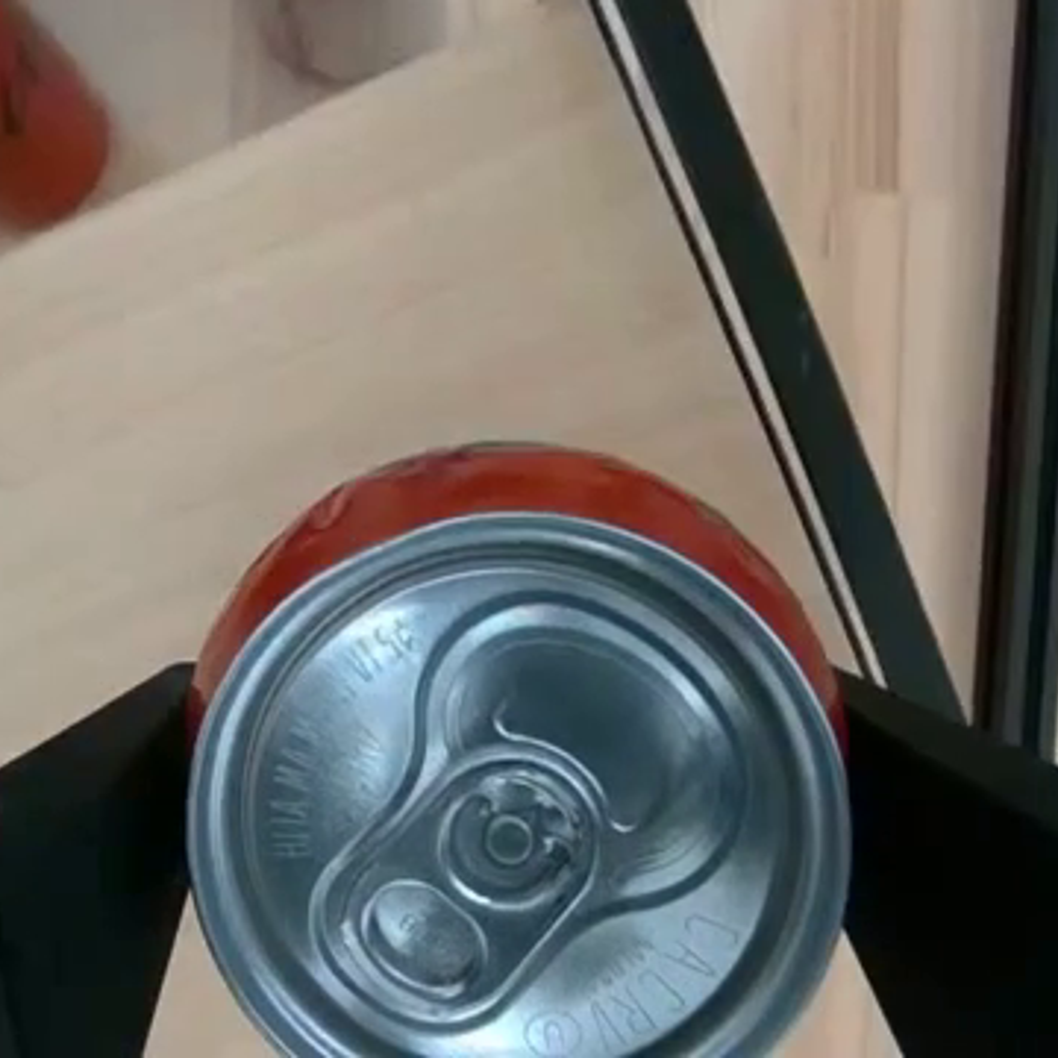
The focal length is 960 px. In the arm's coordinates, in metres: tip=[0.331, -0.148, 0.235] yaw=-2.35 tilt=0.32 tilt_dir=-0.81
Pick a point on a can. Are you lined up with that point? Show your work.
Can: at (521, 806)
Where the gripper would land: (509, 696)
Gap right in the image: about -0.002 m
Gap up in the image: about -0.004 m
Image right, in the arm's axes = (cos(yaw), sin(yaw)) = (cos(-2.35), sin(-2.35)) = (-0.703, -0.711)
Image up, in the arm's axes = (-sin(yaw), cos(yaw)) = (0.711, -0.703)
Move = gap right * image right + gap up * image up = -0.002 * (-0.703, -0.711) + (-0.004) * (0.711, -0.703) = (-0.001, 0.004) m
New position = tip + move = (0.331, -0.148) + (-0.001, 0.004) = (0.330, -0.144) m
Distance to move = sqrt((-0.001)^2 + 0.004^2) = 0.004 m
Lined up (within 0.02 m)? 0.004 < 0.02, so yes
